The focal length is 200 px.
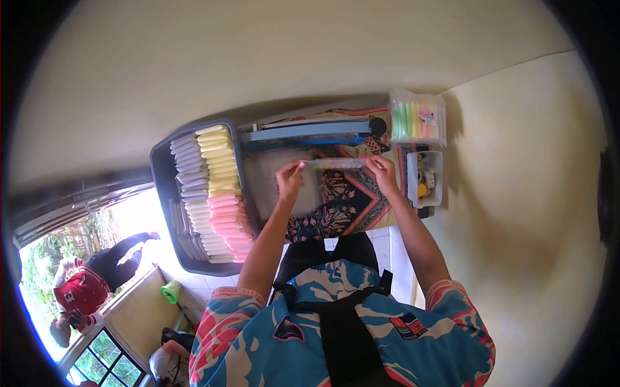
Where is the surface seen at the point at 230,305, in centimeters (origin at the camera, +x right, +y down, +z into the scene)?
(-14.0, 19.2, 28.6)

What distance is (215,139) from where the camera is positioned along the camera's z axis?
52.0 centimetres

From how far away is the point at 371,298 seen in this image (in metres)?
0.330

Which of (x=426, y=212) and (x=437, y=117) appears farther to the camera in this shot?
(x=426, y=212)

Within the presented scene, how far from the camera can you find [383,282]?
1.720ft

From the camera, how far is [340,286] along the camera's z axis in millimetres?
398

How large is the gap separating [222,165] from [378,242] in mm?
1318

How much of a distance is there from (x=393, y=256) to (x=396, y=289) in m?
0.324

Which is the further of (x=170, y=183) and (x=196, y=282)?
(x=196, y=282)

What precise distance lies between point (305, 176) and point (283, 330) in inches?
20.60

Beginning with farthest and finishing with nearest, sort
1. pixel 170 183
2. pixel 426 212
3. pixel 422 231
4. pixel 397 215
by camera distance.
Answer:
pixel 426 212, pixel 170 183, pixel 397 215, pixel 422 231

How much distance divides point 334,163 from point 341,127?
12.0cm

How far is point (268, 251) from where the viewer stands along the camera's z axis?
0.460 metres

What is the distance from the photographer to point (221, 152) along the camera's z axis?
1.751 ft

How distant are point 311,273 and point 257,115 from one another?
1.733 ft

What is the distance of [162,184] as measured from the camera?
1.807 feet

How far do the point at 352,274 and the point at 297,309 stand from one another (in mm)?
222

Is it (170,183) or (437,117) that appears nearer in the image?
(437,117)

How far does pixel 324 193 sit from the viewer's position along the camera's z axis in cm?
70.1

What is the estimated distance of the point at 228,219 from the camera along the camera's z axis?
538 millimetres

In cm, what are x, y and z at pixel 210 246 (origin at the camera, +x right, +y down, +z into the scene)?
(-35.9, 18.0, 62.6)

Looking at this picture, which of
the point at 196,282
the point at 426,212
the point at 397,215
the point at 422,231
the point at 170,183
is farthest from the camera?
the point at 196,282

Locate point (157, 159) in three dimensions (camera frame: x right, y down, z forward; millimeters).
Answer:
(-531, -123, 528)
